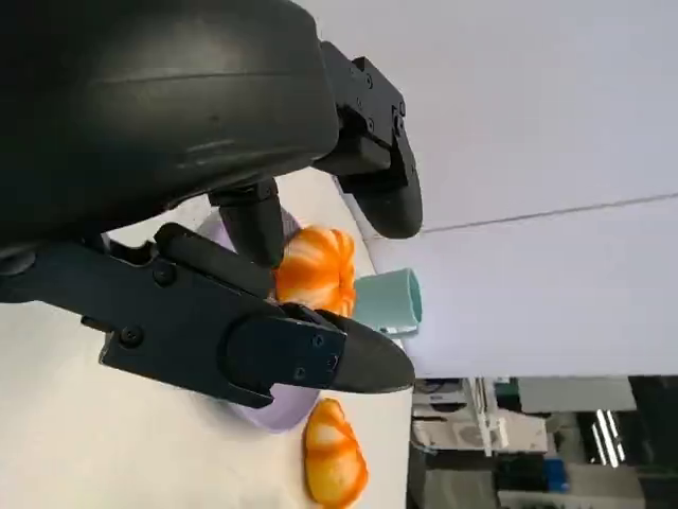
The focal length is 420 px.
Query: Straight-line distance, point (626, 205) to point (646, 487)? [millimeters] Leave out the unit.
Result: 3358
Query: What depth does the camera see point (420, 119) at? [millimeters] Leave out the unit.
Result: 564
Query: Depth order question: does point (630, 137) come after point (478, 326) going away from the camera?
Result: No
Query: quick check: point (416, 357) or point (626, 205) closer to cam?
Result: point (626, 205)
